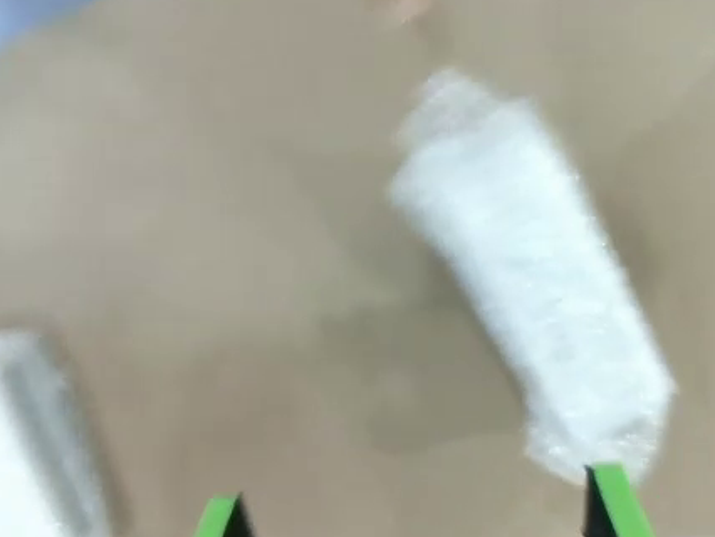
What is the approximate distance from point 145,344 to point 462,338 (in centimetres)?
18.0

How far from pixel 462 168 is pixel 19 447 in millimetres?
256

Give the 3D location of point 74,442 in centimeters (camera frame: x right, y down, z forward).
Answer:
(-17.0, 9.9, 32.7)

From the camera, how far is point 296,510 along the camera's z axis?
1.092 feet

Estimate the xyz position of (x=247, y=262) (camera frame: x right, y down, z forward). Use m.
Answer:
(-0.060, -0.004, 0.329)

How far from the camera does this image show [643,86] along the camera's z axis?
0.988 feet

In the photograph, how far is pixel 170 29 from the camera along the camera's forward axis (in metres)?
0.330

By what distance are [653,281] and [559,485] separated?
126 millimetres

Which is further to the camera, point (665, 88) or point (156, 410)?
point (156, 410)

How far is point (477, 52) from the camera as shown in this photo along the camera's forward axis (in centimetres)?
31.1

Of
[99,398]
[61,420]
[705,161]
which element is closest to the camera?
[705,161]

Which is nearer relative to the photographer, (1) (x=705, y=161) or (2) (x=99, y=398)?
(1) (x=705, y=161)

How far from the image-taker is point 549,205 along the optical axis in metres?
0.234

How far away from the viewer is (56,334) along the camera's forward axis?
345 mm

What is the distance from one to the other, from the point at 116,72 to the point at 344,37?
13.7cm

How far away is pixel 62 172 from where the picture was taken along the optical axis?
340 millimetres

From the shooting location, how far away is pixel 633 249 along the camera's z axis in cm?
30.5

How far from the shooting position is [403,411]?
0.323 m

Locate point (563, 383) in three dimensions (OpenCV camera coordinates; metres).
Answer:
(0.083, 0.046, 0.236)

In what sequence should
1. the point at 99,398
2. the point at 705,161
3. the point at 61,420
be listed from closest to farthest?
the point at 705,161 < the point at 61,420 < the point at 99,398

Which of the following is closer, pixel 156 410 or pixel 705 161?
pixel 705 161

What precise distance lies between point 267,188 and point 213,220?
3.5 cm

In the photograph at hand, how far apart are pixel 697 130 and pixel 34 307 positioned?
1.330 feet
